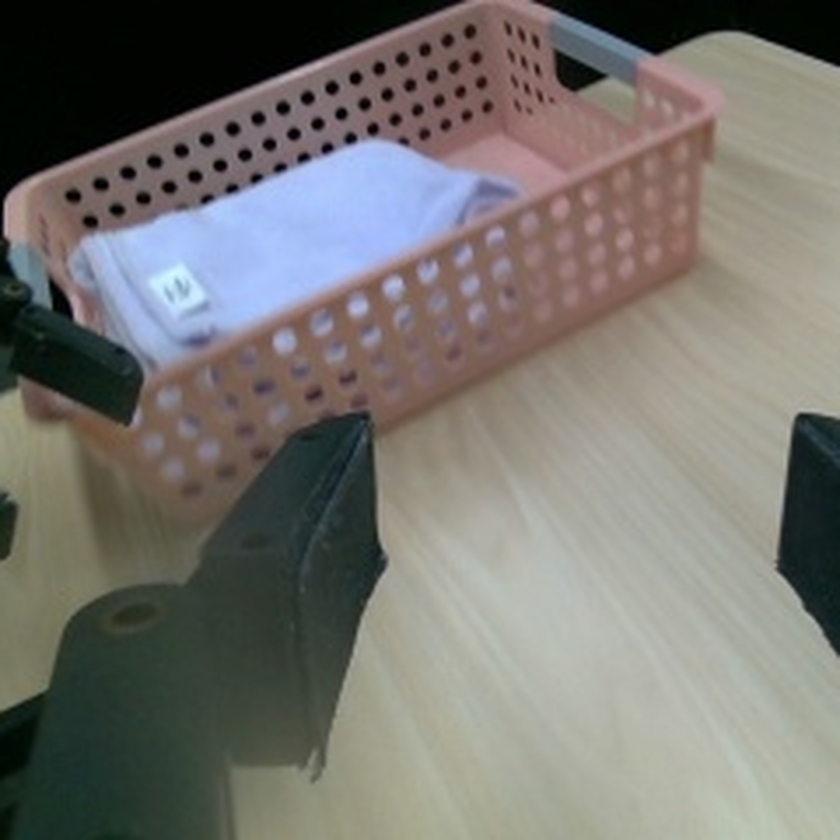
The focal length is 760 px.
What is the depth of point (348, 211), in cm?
39.2
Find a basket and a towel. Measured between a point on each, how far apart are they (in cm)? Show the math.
Basket: at (526, 278), depth ~ 32.4 cm
Towel: at (281, 239), depth ~ 38.4 cm
Gap in the image plane ~ 12.7 cm
Depth gap = 38.4 - 32.4 = 6.0 cm
Straight-line distance = sqrt(gap in the image plane**2 + depth gap**2) = sqrt(12.7**2 + 6.0**2) = 14.0 cm
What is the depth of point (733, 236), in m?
0.389
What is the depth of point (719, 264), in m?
0.376
